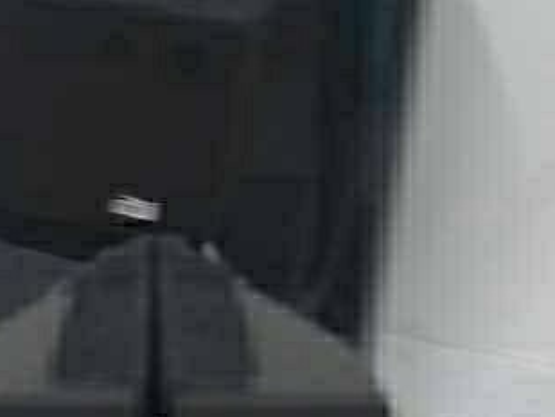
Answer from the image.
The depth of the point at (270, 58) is 67.1 centimeters.
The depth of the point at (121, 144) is 70.3 centimeters.
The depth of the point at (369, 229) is 72.6 centimeters.
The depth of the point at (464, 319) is 89.5 centimeters.
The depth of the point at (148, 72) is 68.4 centimeters.
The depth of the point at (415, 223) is 87.6 centimeters.
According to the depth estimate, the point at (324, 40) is 66.8 centimeters from the camera.
